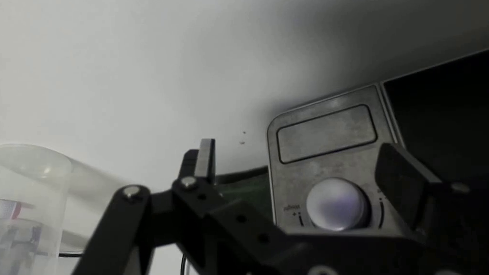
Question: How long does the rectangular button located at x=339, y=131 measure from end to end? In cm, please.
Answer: 5.9 centimeters.

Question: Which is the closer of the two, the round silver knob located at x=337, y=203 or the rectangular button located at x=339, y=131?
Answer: The round silver knob.

